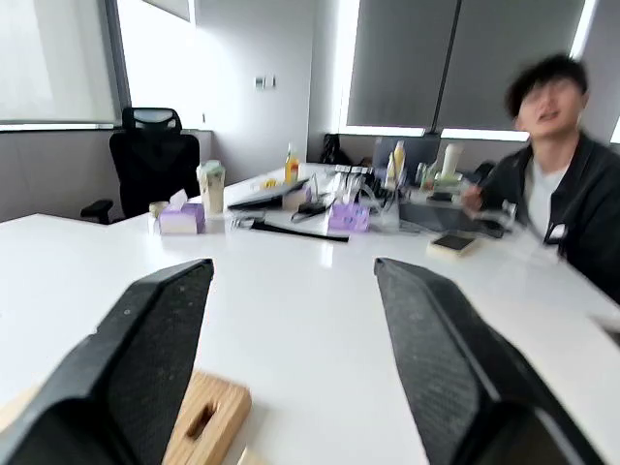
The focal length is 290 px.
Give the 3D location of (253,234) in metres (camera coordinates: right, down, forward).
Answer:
(-0.136, -0.039, 0.778)

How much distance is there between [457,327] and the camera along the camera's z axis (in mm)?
61

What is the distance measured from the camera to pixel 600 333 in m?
0.434

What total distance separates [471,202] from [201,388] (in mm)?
1076

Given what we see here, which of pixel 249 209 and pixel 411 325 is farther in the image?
pixel 249 209

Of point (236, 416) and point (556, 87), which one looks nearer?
point (236, 416)

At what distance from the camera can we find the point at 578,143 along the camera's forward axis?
0.797 m

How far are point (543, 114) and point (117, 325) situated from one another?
1054 millimetres

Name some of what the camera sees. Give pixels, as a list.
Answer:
- window (54, 57)

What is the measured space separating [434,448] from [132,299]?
0.249ft

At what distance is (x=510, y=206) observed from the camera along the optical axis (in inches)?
38.87

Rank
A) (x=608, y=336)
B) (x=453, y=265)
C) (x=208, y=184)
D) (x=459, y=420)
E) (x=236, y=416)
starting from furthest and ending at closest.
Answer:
(x=208, y=184)
(x=453, y=265)
(x=608, y=336)
(x=236, y=416)
(x=459, y=420)

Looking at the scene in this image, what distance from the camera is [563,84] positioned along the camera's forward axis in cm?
75.7

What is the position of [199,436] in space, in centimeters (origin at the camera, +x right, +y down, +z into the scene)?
(-8.9, 15.8, 24.9)

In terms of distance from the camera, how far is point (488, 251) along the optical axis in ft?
2.407

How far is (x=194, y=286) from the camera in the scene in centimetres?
8.8

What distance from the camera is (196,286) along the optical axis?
0.292 feet

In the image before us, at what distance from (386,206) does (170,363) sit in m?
0.994
